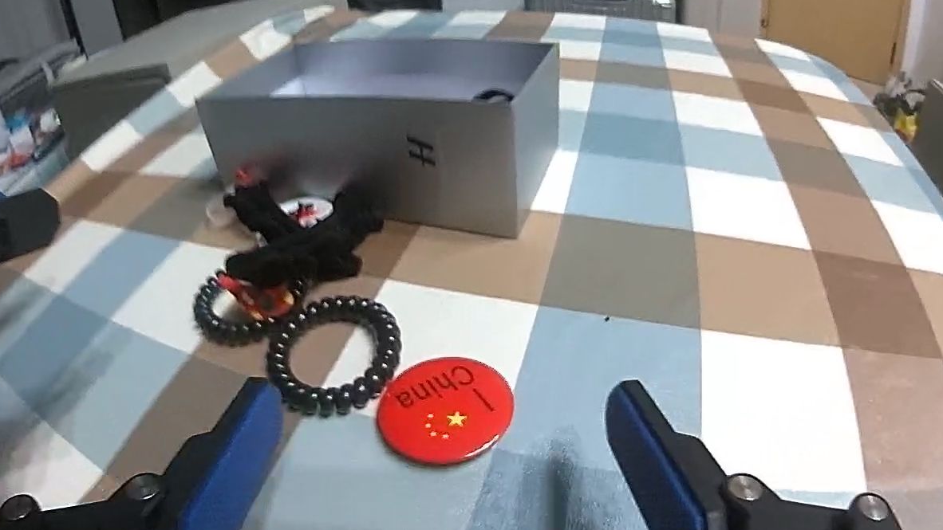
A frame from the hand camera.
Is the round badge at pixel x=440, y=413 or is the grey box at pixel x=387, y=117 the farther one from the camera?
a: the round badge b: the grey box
b

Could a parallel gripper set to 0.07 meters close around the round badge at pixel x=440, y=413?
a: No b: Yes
b

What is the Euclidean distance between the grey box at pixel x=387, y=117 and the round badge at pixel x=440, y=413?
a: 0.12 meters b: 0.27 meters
a

